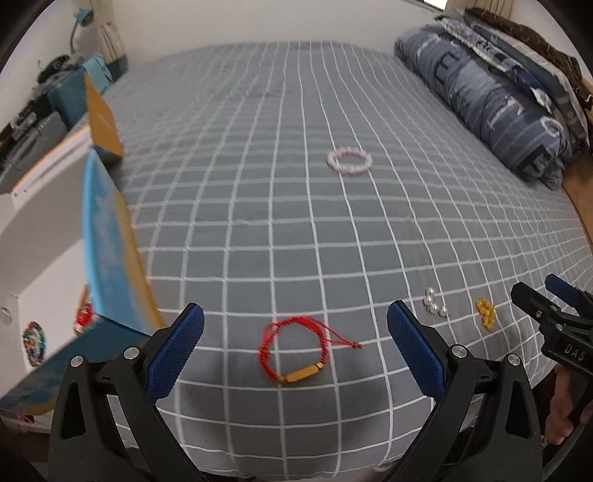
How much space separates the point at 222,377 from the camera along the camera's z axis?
0.176 meters

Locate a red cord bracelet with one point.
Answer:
(294, 350)

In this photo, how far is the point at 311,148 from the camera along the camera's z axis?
1.191ft

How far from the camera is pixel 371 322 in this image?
211 mm

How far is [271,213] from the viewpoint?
0.277m

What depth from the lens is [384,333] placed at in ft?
0.672

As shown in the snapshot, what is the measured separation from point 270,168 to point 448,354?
319mm

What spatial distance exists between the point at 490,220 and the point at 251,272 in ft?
1.346

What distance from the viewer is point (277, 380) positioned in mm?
177

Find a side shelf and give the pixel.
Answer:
[40,111]

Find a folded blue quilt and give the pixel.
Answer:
(493, 92)

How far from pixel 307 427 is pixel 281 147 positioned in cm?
39.0

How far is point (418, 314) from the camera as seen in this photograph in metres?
0.216

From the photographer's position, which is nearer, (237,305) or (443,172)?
(237,305)

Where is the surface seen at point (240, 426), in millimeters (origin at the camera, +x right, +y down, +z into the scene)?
(-48, 162, 150)

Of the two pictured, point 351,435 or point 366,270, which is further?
point 366,270

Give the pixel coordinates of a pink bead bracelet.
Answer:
(349, 159)

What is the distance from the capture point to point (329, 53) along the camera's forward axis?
2.335ft

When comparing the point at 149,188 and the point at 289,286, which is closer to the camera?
the point at 289,286

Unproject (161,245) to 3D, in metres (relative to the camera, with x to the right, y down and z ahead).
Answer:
(-0.164, 0.002, 0.246)

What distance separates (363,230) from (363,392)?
0.183m
